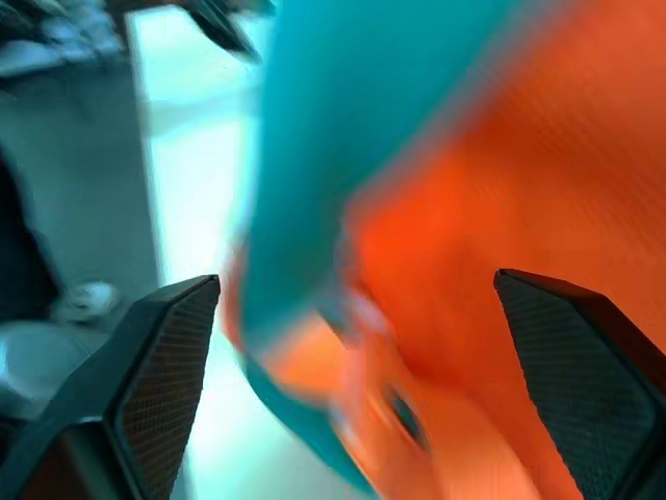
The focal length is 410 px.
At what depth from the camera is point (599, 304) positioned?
0.242ft

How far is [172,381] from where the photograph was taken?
0.072 metres

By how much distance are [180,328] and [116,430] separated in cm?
2.3

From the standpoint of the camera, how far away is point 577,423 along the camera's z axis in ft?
0.237

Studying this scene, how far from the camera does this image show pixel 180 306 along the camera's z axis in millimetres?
77

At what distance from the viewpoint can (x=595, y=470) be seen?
2.67 inches

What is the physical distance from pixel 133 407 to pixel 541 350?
7.6 centimetres

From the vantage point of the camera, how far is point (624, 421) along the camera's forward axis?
0.061 metres

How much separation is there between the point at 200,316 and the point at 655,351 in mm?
83

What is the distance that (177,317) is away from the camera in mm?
75

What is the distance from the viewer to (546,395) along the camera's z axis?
82 mm

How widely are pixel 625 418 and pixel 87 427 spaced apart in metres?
0.077

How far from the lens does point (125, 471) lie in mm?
58

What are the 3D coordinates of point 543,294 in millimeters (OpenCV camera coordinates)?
(43, 9, 82)

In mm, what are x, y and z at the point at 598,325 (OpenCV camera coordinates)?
(46, 13, 68)

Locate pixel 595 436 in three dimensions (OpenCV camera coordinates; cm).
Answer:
(4.5, 3.1, 6.7)
